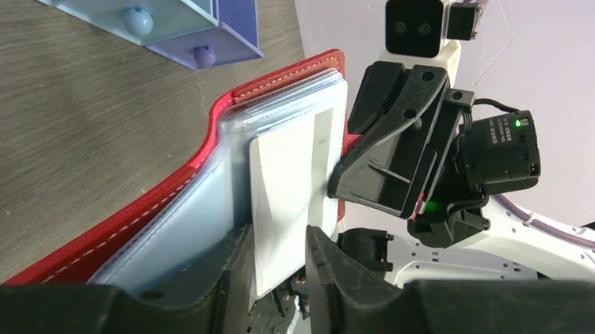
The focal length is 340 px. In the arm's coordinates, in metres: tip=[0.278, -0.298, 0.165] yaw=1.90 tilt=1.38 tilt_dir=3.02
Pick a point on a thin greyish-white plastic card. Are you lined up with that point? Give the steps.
Thin greyish-white plastic card: at (288, 186)
Spot straight below the gripper: (276, 228)
Error right in the image ≈ -0.006 m, ignoring height (the point only appears right of the landing spot because of the viewpoint)
Error up in the image ≈ 0.017 m
Image right, in the arm's axes = (cos(yaw), sin(yaw)) = (cos(1.90), sin(1.90)) = (-0.323, 0.946)
Image up, in the arm's axes = (-sin(yaw), cos(yaw)) = (-0.946, -0.323)
Move = error right × image right + error up × image up = -0.006 × (-0.323, 0.946) + 0.017 × (-0.946, -0.323) = (-0.014, -0.011) m
Goal = tip + move = (0.278, -0.298) + (-0.014, -0.011) = (0.264, -0.309) m
Length of the move = √((-0.014)² + (-0.011)²) = 0.018 m
Lined up (within 0.02 m)? 0.018 < 0.02, so yes
